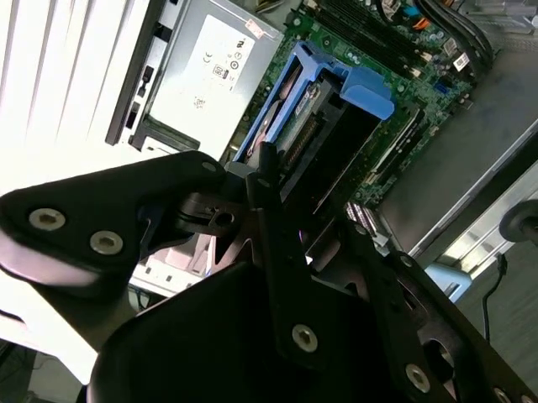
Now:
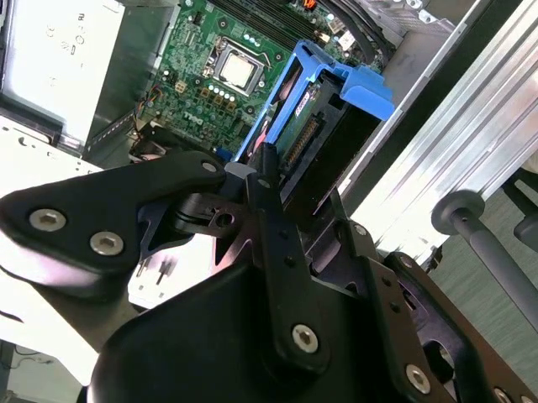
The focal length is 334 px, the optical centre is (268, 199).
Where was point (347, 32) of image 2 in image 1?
[463, 54]
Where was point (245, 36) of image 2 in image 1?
[348, 54]
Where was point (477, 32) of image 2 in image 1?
out of view
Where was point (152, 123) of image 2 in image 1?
hidden
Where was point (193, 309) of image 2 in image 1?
on the gripper
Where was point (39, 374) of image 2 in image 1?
[60, 375]
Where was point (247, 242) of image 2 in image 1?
on the gripper
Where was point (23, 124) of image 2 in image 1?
[167, 144]
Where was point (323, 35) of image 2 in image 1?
[425, 54]
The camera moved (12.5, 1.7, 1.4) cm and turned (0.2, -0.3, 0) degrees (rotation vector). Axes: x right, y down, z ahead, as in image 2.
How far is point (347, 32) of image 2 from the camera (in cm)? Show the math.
Same point in image 1: (463, 54)
Lens distortion: small
Corrected for the turn = (463, 54) rotated by (-0.2, 0.3, 0) degrees = (465, 55)
Disparity in x = 465 - 347 = 118 px
Pixels from centre = 465 - 268 = 197 px
Depth = (focal length * move right - pixels from centre * move ahead) / disparity = (334 * 12.5 - 197 * 1.4) / 118 = (4175 - 275.8) / 118 = 3899.2 / 118 = 33.0 cm
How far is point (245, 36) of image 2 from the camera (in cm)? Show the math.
Same point in image 1: (348, 54)
Lens distortion: small
Corrected for the turn = (348, 54) rotated by (-0.2, 0.3, 0) degrees = (350, 55)
Disparity in x = 350 - 245 = 105 px
Pixels from centre = 350 - 268 = 82 px
Depth = (focal length * move right - pixels from centre * move ahead) / disparity = (334 * 12.5 - 82 * 1.4) / 105 = (4175 - 114.8) / 105 = 4060.2 / 105 = 38.7 cm
